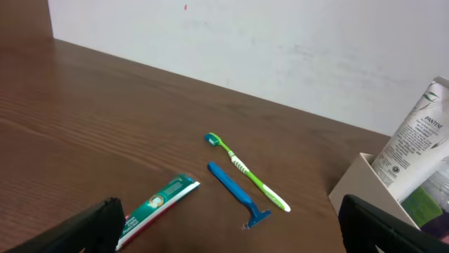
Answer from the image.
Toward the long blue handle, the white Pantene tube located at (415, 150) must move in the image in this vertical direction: down.
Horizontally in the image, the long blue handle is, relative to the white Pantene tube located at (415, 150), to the left.
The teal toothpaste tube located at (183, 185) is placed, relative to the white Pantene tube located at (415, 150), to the left in this shot.
